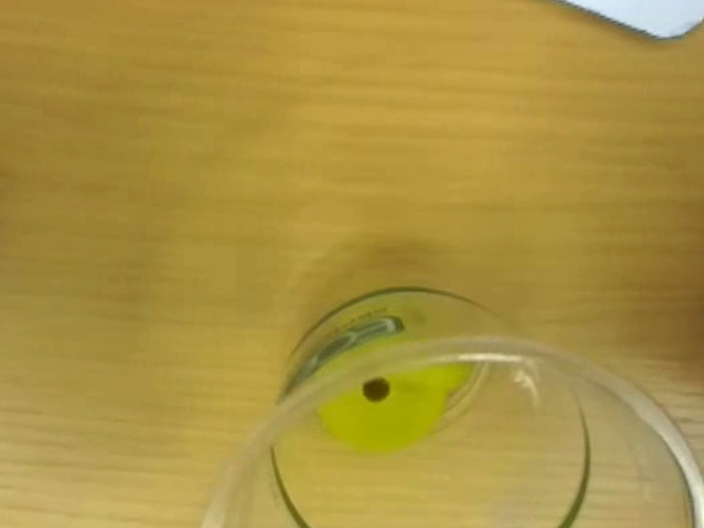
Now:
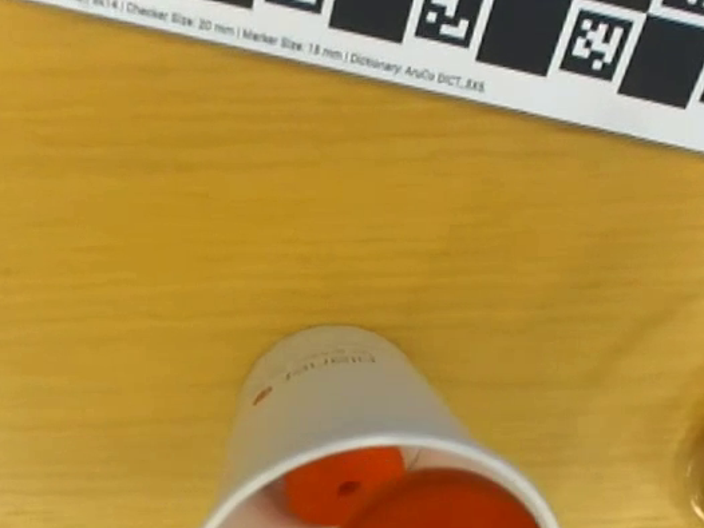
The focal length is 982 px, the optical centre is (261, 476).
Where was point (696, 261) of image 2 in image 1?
[296, 51]
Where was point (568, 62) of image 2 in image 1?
out of view
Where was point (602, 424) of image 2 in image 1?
[198, 257]
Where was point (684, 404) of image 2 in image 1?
[295, 243]
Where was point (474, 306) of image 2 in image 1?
[23, 77]
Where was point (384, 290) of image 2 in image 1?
out of view
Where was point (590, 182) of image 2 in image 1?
out of view
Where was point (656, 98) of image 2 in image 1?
out of view
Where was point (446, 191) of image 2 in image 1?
out of view
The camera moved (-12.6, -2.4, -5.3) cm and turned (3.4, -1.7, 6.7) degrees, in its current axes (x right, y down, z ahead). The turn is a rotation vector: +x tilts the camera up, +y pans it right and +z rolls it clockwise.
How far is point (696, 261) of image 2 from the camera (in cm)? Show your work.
Match in image 1: (296, 51)
Lens distortion: small
Corrected for the turn = (296, 51) rotated by (-3.4, 1.7, -6.7) degrees = (279, 115)
Shift in x = 279 - 696 = -417 px
Pixels from centre = 279 - 261 = 18 px
Depth = (focal length * move right - pixels from centre * move ahead) / shift = (982 * (-12.6) - 18 * (-5.3)) / (-417) = (-12373.2 - (-95.4)) / (-417) = -12277.8 / (-417) = 29.4 cm
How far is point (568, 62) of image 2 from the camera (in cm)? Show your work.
Match in image 1: out of view, so can't triangulate
Depth by eye: about 25.9 cm
